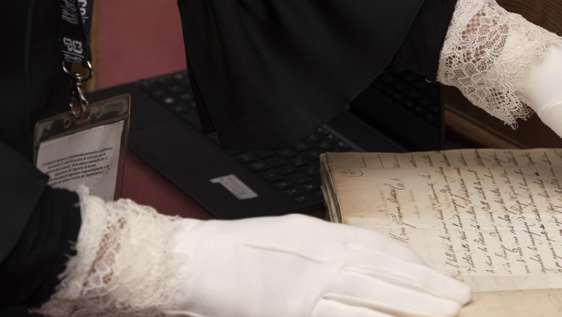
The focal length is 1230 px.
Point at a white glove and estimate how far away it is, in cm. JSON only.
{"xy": [243, 275], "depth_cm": 72.9}
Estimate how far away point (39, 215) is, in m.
0.702
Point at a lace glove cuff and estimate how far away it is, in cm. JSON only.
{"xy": [120, 268], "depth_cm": 71.9}
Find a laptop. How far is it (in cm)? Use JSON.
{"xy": [284, 167], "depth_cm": 103.4}
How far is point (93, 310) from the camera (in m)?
0.729
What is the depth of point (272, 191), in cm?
100.0
